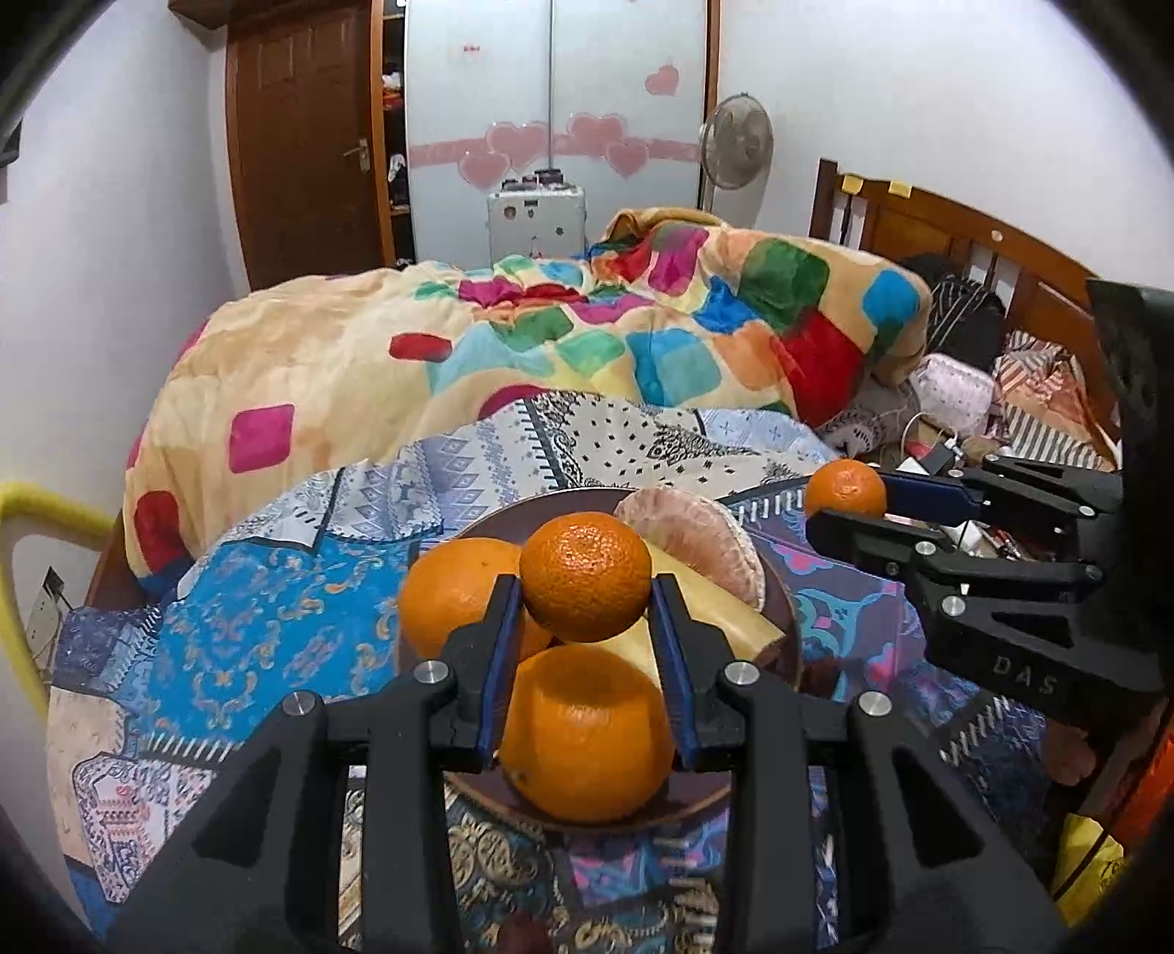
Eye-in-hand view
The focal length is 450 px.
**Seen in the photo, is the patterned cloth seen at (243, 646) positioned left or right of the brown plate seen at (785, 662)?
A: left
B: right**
A: left

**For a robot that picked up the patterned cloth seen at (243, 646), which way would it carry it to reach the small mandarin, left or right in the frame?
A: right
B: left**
A: right

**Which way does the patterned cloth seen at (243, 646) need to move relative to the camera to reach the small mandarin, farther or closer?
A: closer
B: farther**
A: closer

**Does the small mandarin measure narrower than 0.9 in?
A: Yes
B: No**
B: No

